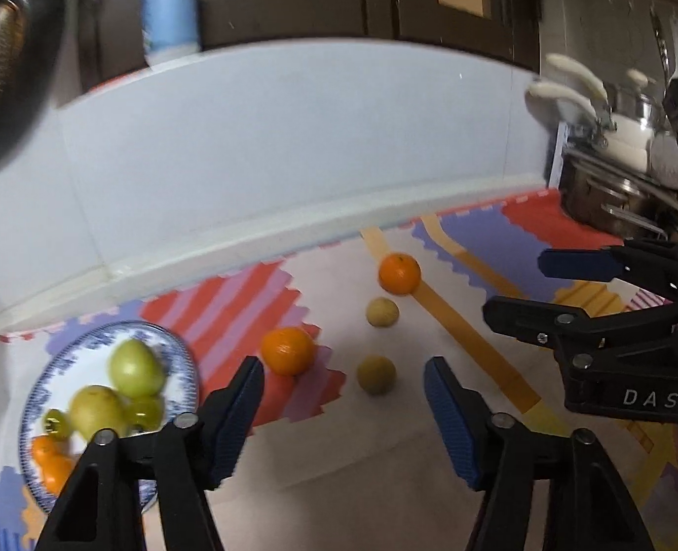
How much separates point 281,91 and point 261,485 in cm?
33.0

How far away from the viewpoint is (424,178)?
380 mm

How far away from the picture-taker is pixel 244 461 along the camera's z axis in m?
0.163

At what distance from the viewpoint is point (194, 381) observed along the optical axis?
20.3cm

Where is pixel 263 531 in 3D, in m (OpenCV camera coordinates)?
(-0.044, 0.147, 0.124)

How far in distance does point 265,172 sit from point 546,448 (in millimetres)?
317

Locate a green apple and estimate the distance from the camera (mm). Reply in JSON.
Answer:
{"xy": [136, 367], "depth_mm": 181}

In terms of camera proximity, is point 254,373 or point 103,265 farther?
point 103,265

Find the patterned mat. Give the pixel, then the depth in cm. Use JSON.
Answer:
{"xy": [396, 475], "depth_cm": 15.2}

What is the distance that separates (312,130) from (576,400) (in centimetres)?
31.4

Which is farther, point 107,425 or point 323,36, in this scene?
point 323,36

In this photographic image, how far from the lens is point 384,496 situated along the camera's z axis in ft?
0.463

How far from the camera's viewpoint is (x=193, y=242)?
12.03 inches

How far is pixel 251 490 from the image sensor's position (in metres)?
0.146

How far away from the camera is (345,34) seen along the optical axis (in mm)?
294

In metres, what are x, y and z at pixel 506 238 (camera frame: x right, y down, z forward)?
(0.227, -0.051, 0.366)

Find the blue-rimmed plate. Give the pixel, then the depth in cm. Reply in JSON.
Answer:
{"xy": [185, 358], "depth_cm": 22.2}

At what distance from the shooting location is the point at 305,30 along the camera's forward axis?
27.7cm

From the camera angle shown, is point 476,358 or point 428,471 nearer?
point 428,471

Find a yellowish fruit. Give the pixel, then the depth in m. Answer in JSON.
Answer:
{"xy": [97, 409], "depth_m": 0.144}

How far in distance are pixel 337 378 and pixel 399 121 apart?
28.9 cm
